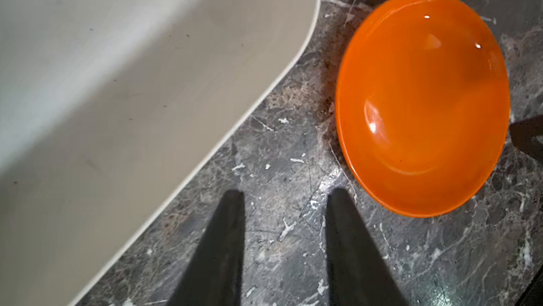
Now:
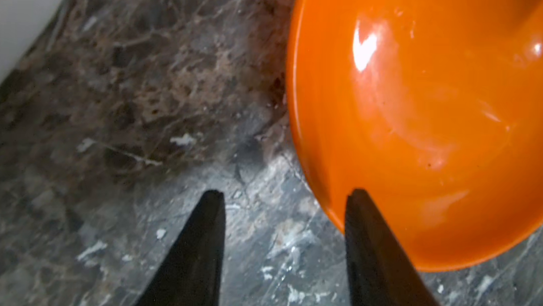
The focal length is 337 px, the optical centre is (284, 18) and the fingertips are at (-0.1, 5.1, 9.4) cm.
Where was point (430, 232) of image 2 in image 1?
[400, 193]
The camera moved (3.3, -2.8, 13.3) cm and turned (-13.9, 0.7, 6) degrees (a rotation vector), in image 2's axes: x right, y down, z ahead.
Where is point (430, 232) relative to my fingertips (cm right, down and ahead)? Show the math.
Same point in image 1: (400, 193)
Lens distortion: small
Without the rotation = (400, 193) rotated by (13.9, -0.7, -6) degrees = (398, 88)
Shift in y = 88 - 232 = -144 px
Pixels from centre = 88 - 18 = 70 px
Depth = (focal length · move down - pixels from centre · move ahead) / shift = (337 · (-2.8) - 70 · 13.3) / (-144) = (-943.6 - 931) / (-144) = -1874.6 / (-144) = 13.0 cm
Right of the camera ≈ 5.7 cm
Down from the camera ≈ 7.7 cm
From the fingertips = (right, down, depth) - fingertips = (5.7, 7.7, 13.0) - (-0.1, 5.1, 9.4) = (5.8, 2.6, 3.6) cm
Between the fingers? no
